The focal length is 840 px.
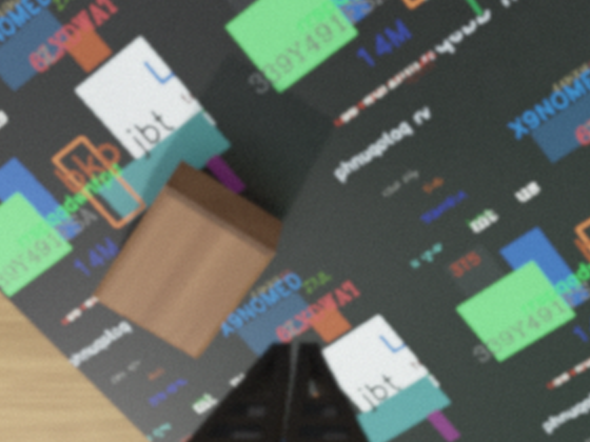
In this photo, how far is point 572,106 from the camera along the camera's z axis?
7.00 inches

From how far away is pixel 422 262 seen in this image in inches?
7.74

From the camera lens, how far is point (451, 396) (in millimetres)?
211

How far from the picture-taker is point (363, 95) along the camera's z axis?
0.595 feet

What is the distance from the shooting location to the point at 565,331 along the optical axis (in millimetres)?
201

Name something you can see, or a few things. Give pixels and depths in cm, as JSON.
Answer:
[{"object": "book", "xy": [327, 72], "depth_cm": 18.0}, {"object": "block", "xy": [190, 259], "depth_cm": 18.2}]

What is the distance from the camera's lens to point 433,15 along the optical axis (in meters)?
0.173

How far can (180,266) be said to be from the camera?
18.3cm

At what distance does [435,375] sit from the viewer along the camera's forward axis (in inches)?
8.24

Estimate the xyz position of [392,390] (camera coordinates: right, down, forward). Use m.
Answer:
(0.025, 0.042, 0.212)
